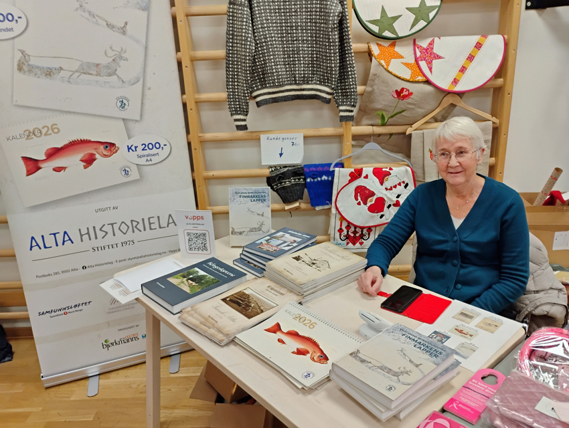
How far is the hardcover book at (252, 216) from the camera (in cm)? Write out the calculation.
Edge pixels: (243, 187), (243, 246)
Real size ≈ 24.7 cm
Size in the image = 246 - 187 = 59 px
Focal length ≈ 460 px
Distance = focal length × real size / size in the image = 460 × 24.7 / 59 = 192.6 cm
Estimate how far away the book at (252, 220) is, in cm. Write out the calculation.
Edge pixels: (243, 187), (243, 246)
Real size ≈ 24.7 cm
Size in the image = 246 - 187 = 59 px
Distance = focal length × real size / size in the image = 460 × 24.7 / 59 = 192.6 cm
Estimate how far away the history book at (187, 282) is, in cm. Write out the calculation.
Edge pixels: (154, 301), (237, 269)
Real size ≈ 31.2 cm
Size in the image = √((237 - 154)² + (301 - 269)²) = 89 px
Distance = focal length × real size / size in the image = 460 × 31.2 / 89 = 161.3 cm
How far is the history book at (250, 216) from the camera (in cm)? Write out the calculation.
Edge pixels: (242, 187), (242, 246)
Real size ≈ 24.7 cm
Size in the image = 246 - 187 = 59 px
Distance = focal length × real size / size in the image = 460 × 24.7 / 59 = 192.6 cm
